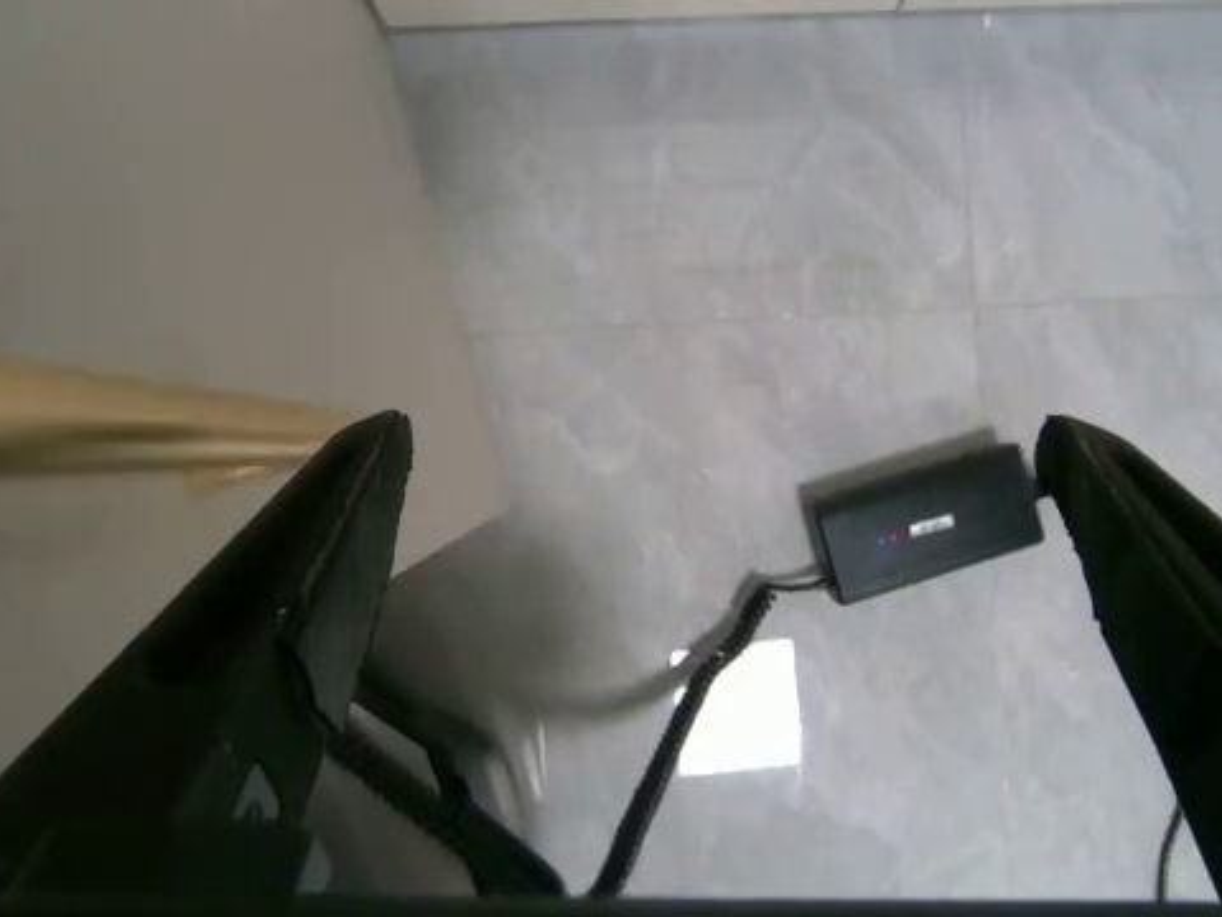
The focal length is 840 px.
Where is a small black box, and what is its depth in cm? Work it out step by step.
Position in the image: (945, 513)
Endpoints: (910, 471), (941, 573)
Apparent size = sqrt((941 - 910)^2 + (573 - 471)^2) = 107 px
True size: about 9.7 cm
Distance = focal length * true size / apparent size = 840 * 9.7 / 107 = 76.1 cm
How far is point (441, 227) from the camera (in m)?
0.768
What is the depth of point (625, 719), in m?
0.791
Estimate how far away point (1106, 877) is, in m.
0.823
